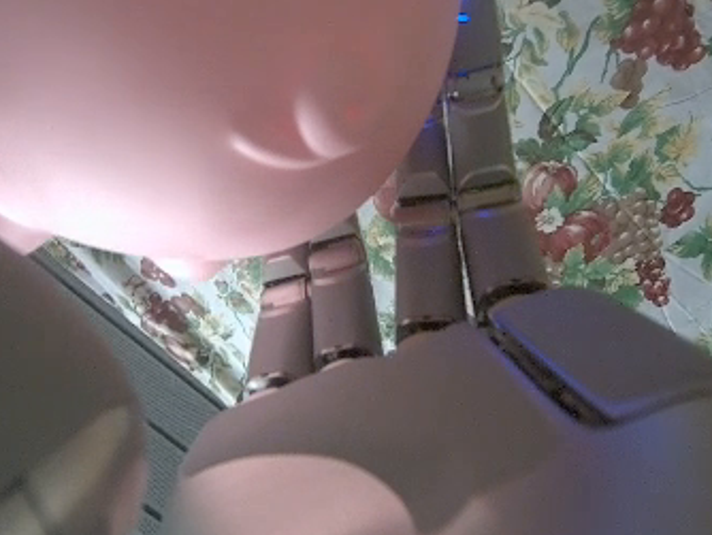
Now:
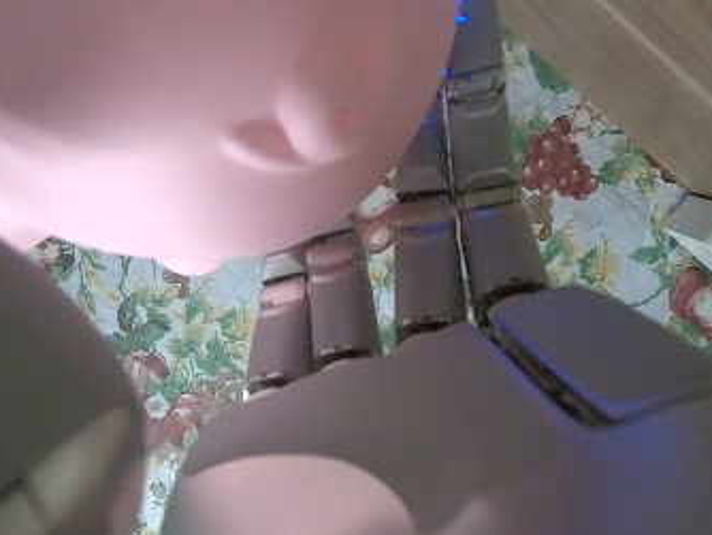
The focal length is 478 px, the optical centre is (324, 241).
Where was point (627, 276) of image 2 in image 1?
[704, 159]
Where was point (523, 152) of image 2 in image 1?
[629, 8]
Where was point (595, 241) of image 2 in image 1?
[681, 118]
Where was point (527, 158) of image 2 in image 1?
[632, 16]
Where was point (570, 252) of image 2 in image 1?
[650, 126]
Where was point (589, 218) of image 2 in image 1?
[682, 92]
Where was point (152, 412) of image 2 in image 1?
hidden
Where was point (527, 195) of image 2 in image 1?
[620, 57]
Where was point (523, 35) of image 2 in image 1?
out of view
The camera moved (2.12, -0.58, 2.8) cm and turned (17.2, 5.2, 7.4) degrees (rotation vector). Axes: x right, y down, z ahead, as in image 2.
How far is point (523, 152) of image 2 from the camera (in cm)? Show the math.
Match in image 1: (629, 8)
Lens distortion: small, but non-square pixels can throw off triangulation
Depth by eye ≈ 52.7 cm
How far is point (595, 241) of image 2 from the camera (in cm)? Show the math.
Match in image 1: (681, 118)
Lens distortion: small, but non-square pixels can throw off triangulation
Depth by eye ≈ 54.7 cm
